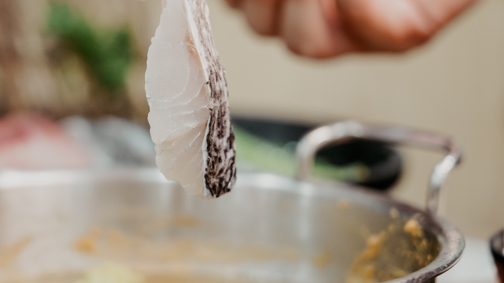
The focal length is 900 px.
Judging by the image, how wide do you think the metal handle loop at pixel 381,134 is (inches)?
1.6 inches
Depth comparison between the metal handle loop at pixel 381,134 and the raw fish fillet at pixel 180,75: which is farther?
Looks like the metal handle loop.
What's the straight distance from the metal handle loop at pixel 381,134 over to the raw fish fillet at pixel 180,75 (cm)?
Looks like 13.4 centimeters.
